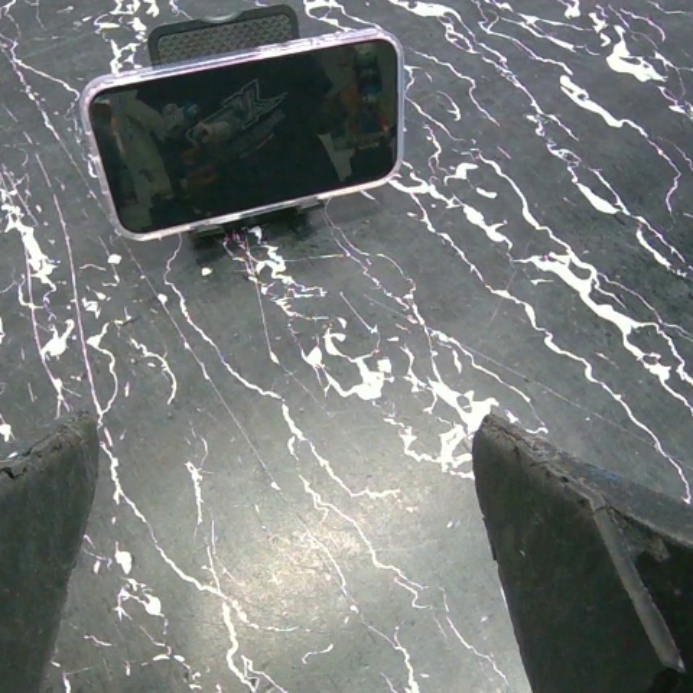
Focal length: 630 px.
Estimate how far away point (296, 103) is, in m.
0.290
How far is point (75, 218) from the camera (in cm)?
33.9
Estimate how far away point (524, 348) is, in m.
0.310
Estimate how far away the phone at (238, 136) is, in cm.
30.3
